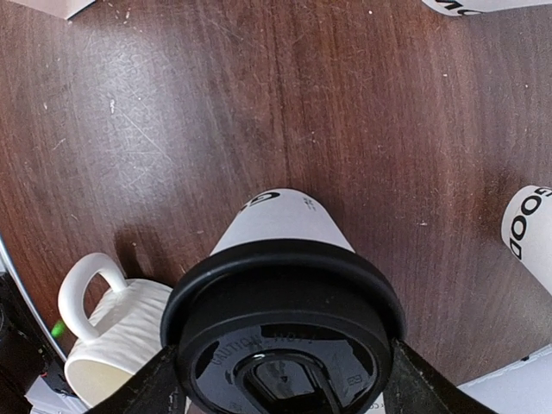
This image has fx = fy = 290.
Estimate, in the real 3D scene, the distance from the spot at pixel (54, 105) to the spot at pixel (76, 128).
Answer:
roughly 2.8 centimetres
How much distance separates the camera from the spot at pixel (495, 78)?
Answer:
roughly 16.0 centimetres
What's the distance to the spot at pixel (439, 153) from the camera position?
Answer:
roughly 18.0 centimetres
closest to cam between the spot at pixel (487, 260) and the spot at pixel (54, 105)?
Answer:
the spot at pixel (54, 105)
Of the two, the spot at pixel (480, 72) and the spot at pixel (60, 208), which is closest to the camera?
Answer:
the spot at pixel (480, 72)
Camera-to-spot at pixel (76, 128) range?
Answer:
roughly 16.9 centimetres
